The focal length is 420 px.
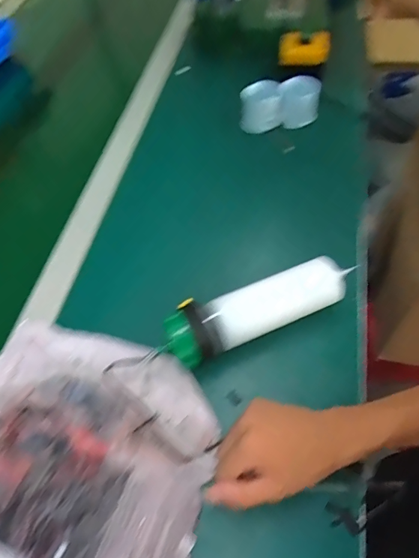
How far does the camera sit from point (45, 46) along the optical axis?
110.0 centimetres

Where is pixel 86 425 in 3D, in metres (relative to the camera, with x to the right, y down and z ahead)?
(-0.124, 0.146, 0.416)

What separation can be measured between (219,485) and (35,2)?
1.203 meters

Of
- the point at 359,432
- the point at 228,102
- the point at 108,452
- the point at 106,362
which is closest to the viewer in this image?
the point at 359,432

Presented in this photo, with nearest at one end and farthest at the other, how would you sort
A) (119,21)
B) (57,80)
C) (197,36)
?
(197,36) < (57,80) < (119,21)

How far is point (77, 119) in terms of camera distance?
0.907 m

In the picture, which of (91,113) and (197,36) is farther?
(91,113)

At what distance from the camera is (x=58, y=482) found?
0.381 m

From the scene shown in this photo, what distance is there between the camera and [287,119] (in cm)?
66.0

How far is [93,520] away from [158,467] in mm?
68

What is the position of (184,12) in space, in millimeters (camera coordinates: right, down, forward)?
(-47, -507, 791)

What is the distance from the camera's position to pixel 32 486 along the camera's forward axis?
0.377 m

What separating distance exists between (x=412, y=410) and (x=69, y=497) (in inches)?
12.21

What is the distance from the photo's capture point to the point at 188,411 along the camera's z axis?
42.2 cm

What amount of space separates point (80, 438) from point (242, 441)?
16.8 centimetres

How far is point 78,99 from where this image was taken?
1.008 meters

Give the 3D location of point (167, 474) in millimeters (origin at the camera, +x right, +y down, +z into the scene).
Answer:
(-39, 178, 378)

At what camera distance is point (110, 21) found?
60.97 inches

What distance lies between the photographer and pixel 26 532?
352 mm

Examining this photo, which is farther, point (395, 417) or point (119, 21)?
point (119, 21)

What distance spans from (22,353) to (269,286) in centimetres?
27.7

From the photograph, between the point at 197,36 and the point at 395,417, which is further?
the point at 197,36

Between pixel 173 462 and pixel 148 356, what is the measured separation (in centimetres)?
10.5
